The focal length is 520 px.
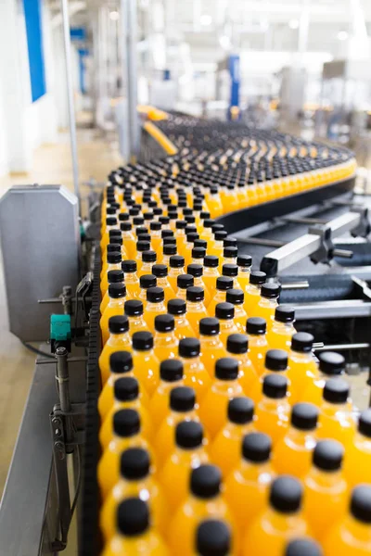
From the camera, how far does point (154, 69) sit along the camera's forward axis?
12.4 metres

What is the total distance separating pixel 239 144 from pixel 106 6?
8.42 metres

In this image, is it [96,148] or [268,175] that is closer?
[268,175]

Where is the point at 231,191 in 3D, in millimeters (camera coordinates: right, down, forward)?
(236, -446, 2678)

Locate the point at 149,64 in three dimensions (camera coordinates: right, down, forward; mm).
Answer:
(-826, -4947, 12055)

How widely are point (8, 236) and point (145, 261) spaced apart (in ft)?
3.69

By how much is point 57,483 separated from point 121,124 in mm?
6503

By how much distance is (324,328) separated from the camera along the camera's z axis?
2438 millimetres

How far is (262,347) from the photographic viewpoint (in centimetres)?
115

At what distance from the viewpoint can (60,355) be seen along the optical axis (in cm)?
154

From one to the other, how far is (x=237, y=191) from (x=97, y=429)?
6.29 ft

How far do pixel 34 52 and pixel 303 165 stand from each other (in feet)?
28.2

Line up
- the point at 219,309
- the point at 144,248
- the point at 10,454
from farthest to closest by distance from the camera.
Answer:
the point at 10,454 → the point at 144,248 → the point at 219,309

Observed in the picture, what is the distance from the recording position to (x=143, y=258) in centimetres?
162

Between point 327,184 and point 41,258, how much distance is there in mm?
1845

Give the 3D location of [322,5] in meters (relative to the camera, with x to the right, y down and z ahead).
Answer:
(3.98, -7.94, 15.15)

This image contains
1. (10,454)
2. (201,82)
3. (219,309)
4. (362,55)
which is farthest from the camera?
(201,82)

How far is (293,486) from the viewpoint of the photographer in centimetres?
66

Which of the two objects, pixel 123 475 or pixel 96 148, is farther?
pixel 96 148

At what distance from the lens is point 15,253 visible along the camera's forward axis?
2.52 metres

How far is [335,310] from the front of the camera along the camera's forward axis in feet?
6.73

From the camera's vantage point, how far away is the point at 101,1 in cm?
1090

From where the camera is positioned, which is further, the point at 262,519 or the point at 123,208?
the point at 123,208
